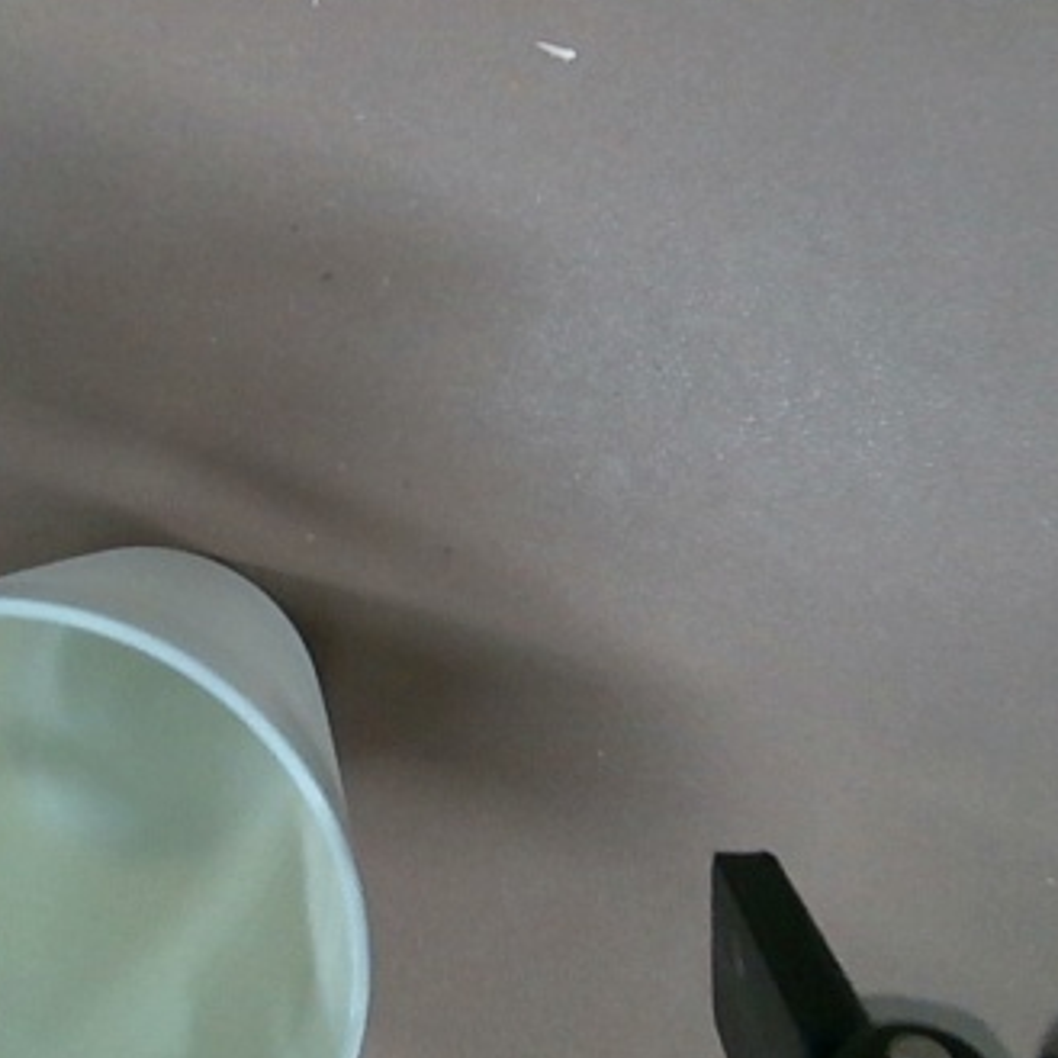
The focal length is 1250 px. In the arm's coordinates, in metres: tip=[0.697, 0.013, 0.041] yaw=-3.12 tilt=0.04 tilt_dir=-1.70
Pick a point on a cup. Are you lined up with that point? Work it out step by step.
Cup: pixel (101, 728)
Going straight down, the gripper lands at: (343, 872)
Offset right in the picture ≈ -0.042 m
Offset up in the picture ≈ 0.007 m
Picture right, in the arm's axes = (cos(yaw), sin(yaw)) = (cos(-3.12), sin(-3.12)) = (-1.000, -0.022)
Picture up, in the arm's axes = (-sin(yaw), cos(yaw)) = (0.022, -1.000)
Move = offset right · picture right + offset up · picture up = -0.042 · (-1.000, -0.022) + 0.007 · (0.022, -1.000) = (0.042, -0.006) m
Target = tip + move = (0.697, 0.013) + (0.042, -0.006) = (0.739, 0.007) m
Distance to move = √(0.042² + (-0.006)²) = 0.042 m
Lined up (within 0.02 m)? 0.042 ≥ 0.02, so no
